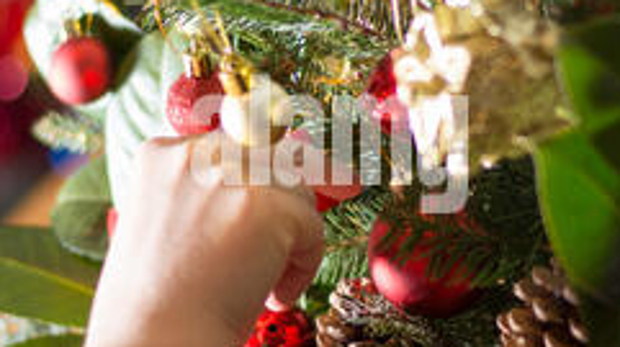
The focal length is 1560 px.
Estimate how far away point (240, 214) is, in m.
0.62
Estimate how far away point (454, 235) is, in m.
0.66
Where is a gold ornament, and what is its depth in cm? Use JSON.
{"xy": [479, 78], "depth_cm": 57.9}
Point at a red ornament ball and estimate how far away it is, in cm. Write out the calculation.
Pixel: (415, 278)
Opposite edges: (369, 248), (461, 309)
Apparent span = √((461 − 369)² + (309 − 248)²) = 110 px
Actual span ≈ 4.7 cm
Depth = focal length × actual span / apparent span = 1560 × 4.7 / 110 = 66.7 cm
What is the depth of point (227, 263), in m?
0.62
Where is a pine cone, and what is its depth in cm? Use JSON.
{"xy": [546, 332], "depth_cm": 63.1}
